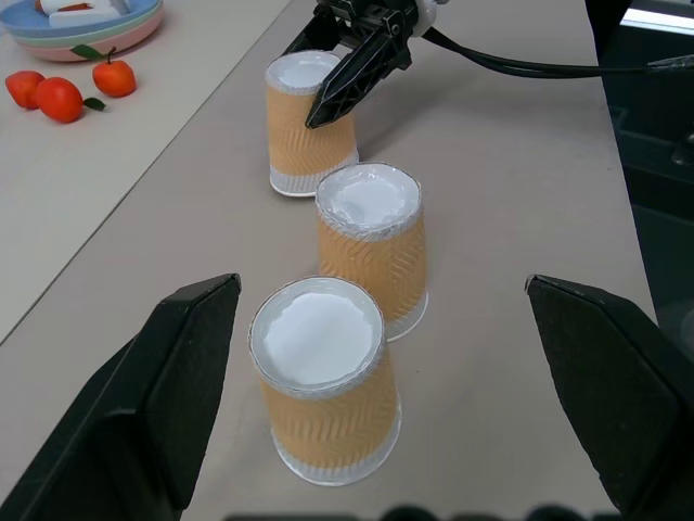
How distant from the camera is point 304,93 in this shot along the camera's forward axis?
27.1cm

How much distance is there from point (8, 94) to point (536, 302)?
24.98 inches

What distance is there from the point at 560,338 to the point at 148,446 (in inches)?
3.09

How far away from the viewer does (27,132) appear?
0.44m

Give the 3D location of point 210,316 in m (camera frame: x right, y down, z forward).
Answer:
(-0.027, 0.011, 0.083)

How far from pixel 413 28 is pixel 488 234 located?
15.1cm

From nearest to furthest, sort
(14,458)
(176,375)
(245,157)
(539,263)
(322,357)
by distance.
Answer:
(176,375) → (322,357) → (14,458) → (539,263) → (245,157)

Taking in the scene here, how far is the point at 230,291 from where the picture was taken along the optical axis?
0.319 feet

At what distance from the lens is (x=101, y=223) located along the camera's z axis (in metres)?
0.34

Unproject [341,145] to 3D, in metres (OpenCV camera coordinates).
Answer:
(-0.005, -0.084, 0.310)

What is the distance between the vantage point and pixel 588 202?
31.2 centimetres

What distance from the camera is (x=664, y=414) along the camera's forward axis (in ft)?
0.20

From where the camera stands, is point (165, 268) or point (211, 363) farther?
point (165, 268)

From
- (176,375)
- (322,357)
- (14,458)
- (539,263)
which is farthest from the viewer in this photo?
(539,263)

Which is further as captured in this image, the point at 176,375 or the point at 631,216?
the point at 631,216

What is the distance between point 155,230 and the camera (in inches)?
12.99

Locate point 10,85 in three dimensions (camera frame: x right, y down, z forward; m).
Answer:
(-0.361, -0.190, 0.450)

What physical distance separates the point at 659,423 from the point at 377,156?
322 mm

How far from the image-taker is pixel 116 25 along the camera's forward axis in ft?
1.70

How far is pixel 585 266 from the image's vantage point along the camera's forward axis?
10.82 inches

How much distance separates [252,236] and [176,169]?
12.1 cm

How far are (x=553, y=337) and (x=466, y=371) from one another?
0.15 meters

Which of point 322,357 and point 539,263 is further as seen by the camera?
point 539,263
